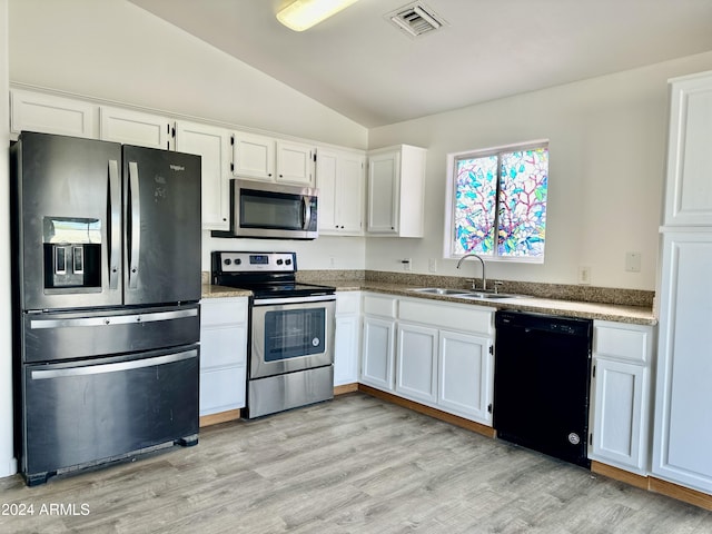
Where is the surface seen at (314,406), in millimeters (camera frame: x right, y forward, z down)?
(-324, 3725, 1083)

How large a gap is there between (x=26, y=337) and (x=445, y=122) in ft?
11.1

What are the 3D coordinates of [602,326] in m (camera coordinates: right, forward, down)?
(1.36, 2.65, 0.33)

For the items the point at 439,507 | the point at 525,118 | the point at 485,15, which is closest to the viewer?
the point at 439,507

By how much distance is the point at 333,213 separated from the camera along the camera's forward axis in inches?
169

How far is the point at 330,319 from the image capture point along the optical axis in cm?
380

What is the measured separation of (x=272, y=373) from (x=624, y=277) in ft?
8.09

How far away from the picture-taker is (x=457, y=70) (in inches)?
136

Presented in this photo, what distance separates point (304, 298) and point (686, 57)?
2.85m

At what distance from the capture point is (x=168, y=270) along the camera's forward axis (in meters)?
2.77

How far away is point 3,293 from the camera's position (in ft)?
8.00

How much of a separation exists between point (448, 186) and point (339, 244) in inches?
47.0

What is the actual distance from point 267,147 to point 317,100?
0.95 meters

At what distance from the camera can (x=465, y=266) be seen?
4023 mm

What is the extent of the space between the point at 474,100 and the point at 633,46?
1.25 m

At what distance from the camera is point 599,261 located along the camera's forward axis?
10.5 ft

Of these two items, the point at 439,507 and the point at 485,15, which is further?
the point at 485,15

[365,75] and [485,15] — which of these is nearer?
[485,15]

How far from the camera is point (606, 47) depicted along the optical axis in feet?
9.36

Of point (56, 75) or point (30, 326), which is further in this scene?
point (56, 75)

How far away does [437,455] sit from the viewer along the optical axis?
2.92m

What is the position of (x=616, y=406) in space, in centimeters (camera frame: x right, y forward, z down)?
(141, 260, 76)

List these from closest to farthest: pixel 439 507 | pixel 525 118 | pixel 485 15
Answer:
pixel 439 507, pixel 485 15, pixel 525 118
